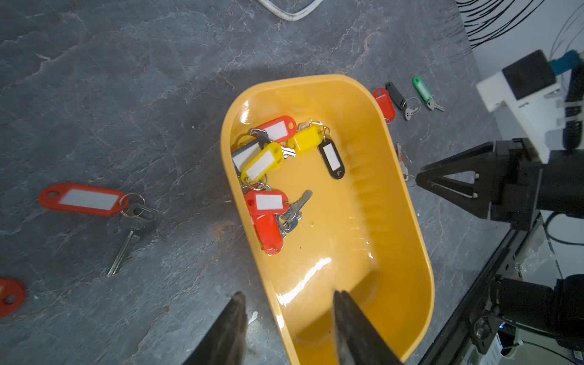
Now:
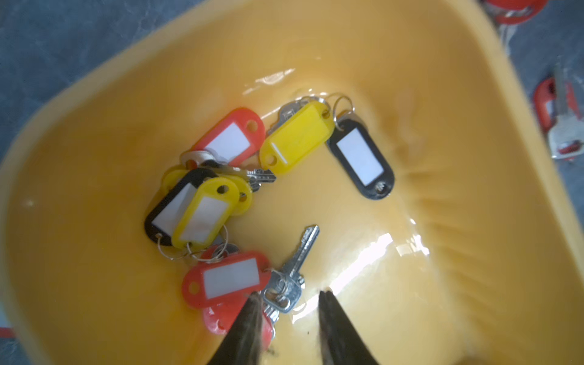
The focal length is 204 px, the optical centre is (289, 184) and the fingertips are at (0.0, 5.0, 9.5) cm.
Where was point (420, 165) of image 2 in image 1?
[356, 164]
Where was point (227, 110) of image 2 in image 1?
[280, 115]
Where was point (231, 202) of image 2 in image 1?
[275, 160]
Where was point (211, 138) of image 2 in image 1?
[268, 125]
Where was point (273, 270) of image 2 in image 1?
[288, 205]
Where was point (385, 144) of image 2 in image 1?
[342, 153]
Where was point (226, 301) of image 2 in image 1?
[266, 214]
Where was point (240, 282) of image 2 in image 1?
[273, 206]
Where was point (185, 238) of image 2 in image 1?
[248, 173]
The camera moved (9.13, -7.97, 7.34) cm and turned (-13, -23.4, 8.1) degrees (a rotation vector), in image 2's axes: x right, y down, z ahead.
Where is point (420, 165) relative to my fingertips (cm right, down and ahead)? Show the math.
In image 1: (356, 164)
Lens distortion: small
Corrected for the turn = (356, 164) rotated by (13, 23.4, -8.1) degrees = (470, 82)
Disparity in y = 82 - 165 = -83 px
Pixels from centre = 82 - 184 = -102 px
Depth = (focal length * move down - pixels from centre * move ahead) / disparity = (204 * (-7.97) - (-102) * 7.34) / (-83) = (-1625.88 - (-748.68)) / (-83) = -877.2 / (-83) = 10.6 cm
Right of the camera = (x - centre x) * depth / focal length = (420 - 289) * 10.6 / 204 = 6.8 cm
Down from the camera = (y - centre y) * depth / focal length = (165 - 184) * 10.6 / 204 = -1.0 cm
Offset = (right, down, depth) - fingertips = (6.8, -1.0, 10.6) - (0.0, 5.0, 9.5) = (6.8, -6.0, 1.1) cm
Between the fingers? no
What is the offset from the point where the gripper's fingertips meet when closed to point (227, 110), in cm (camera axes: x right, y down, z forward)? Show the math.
In image 1: (280, 115)
Lens distortion: small
Corrected for the turn = (280, 115) rotated by (13, 23.4, -8.1) degrees = (355, 47)
Disparity in x = 355 - 227 = 128 px
Pixels from centre = 355 - 289 = 66 px
Depth = (focal length * move right - pixels from centre * move ahead) / disparity = (204 * 9.13 - 66 * 7.34) / 128 = (1862.52 - 484.44) / 128 = 1378.08 / 128 = 10.8 cm
Right of the camera ~ -3.3 cm
Down from the camera ~ -3.6 cm
Offset = (right, down, depth) - fingertips = (-3.3, -3.6, 10.8) - (0.0, 5.0, 9.5) = (-3.3, -8.6, 1.3) cm
Between the fingers? no
